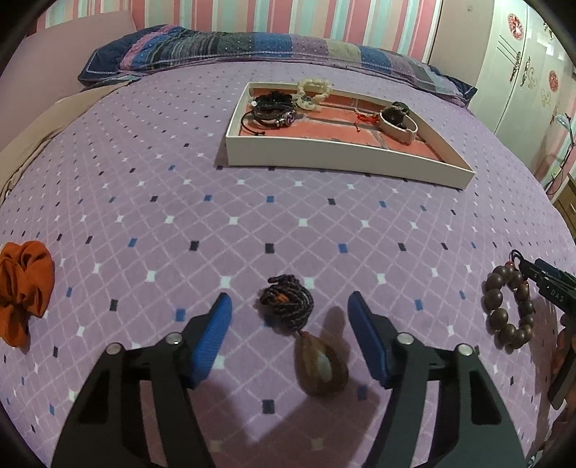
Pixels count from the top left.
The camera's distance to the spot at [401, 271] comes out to 15.2 cm.
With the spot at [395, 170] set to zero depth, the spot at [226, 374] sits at -12.8 cm.
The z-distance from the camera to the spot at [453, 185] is 24.4 cm.
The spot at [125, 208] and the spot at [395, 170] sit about 28.5 cm from each other.
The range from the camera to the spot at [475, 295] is 14.1 cm.
